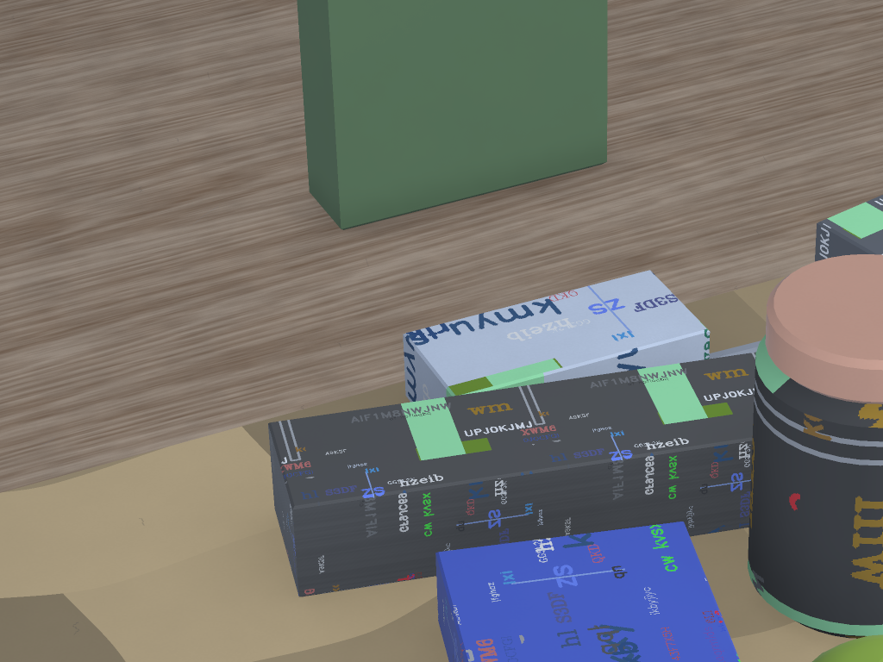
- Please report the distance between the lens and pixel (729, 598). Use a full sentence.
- Pixel (729, 598) lies at roughly 850 mm from the camera.
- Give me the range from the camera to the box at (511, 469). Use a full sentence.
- The box at (511, 469) lies at roughly 851 mm from the camera.
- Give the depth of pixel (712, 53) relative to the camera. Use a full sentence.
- The depth of pixel (712, 53) is 2632 mm.
